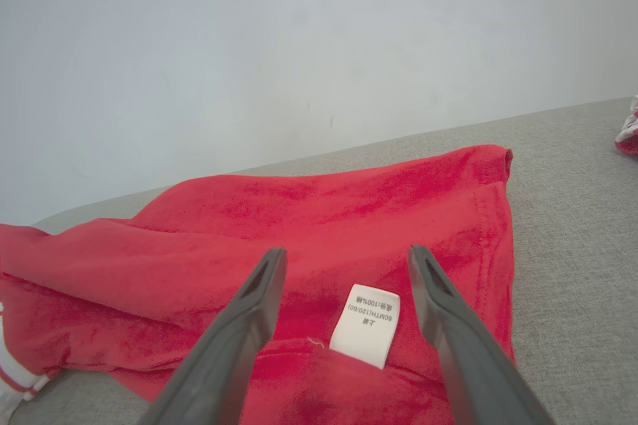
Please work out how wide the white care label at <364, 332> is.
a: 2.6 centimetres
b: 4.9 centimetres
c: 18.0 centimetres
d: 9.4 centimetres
a: 2.6 centimetres
